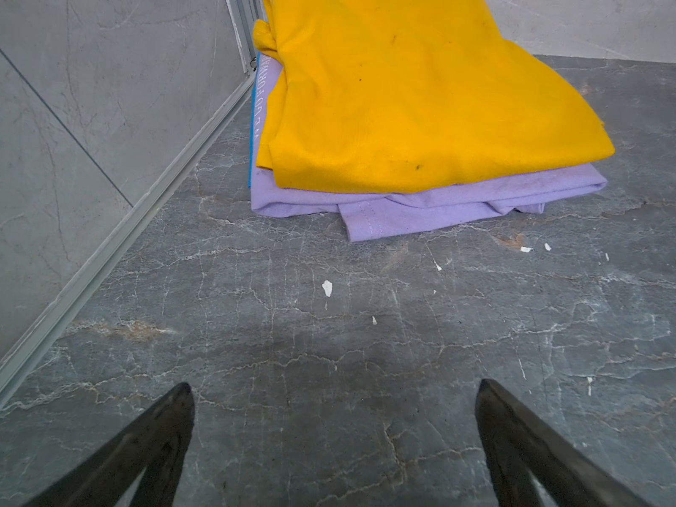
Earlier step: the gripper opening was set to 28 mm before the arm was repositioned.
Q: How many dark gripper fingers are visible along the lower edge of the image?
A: Two dark gripper fingers are visible.
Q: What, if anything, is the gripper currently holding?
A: Nothing
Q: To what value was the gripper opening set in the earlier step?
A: The gripper opening was set to 28 mm.
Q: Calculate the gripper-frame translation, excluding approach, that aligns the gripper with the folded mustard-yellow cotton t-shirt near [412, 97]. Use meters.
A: right by 0.05, then up by 0.08
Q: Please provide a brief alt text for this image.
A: Folded yellow and purple fabrics on a grey surface
